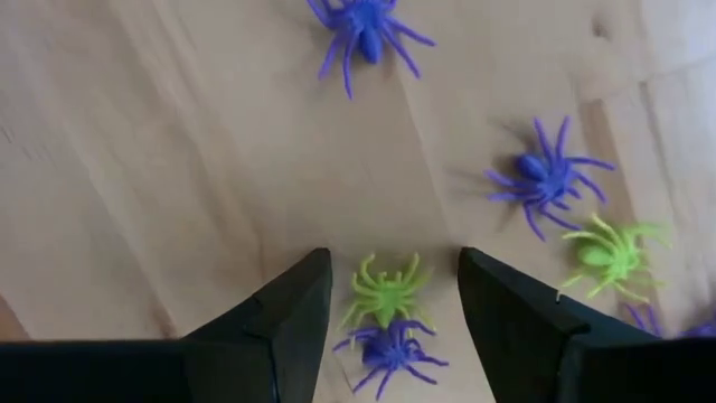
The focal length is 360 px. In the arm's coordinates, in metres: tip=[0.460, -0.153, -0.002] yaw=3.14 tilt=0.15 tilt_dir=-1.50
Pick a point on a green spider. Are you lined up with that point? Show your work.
Green spider: pixel (385, 292)
Spot straight below the gripper: (400, 262)
Gap right in the image ~ -0.004 m
Gap up in the image ~ -0.010 m
Image right, in the arm's axes = (cos(yaw), sin(yaw)) = (cos(3.14), sin(3.14)) = (-1.000, 0.002)
Image up, in the arm's axes = (-sin(yaw), cos(yaw)) = (-0.002, -1.000)
Move = gap right * image right + gap up * image up = -0.004 * (-1.000, 0.002) + (-0.010) * (-0.002, -1.000) = (0.004, 0.010) m
Goal = tip + move = (0.460, -0.153) + (0.004, 0.010) = (0.464, -0.143) m
Distance to move = sqrt(0.004**2 + 0.010**2) = 0.011 m
Lined up (within 0.02 m)? 0.011 < 0.02, so yes
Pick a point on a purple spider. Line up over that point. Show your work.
Purple spider: pixel (389, 347)
Spot straight below the gripper: (400, 262)
Gap right in the image ~ -0.002 m
Gap up in the image ~ -0.029 m
Image right, in the arm's axes = (cos(yaw), sin(yaw)) = (cos(3.14), sin(3.14)) = (-1.000, 0.002)
Image up, in the arm's axes = (-sin(yaw), cos(yaw)) = (-0.002, -1.000)
Move = gap right * image right + gap up * image up = -0.002 * (-1.000, 0.002) + (-0.029) * (-0.002, -1.000) = (0.002, 0.029) m
Goal = tip + move = (0.460, -0.153) + (0.002, 0.029) = (0.462, -0.124) m
Distance to move = sqrt(0.002**2 + 0.029**2) = 0.029 m
Lined up already (within 0.02 m)? 0.029 >= 0.02, so no
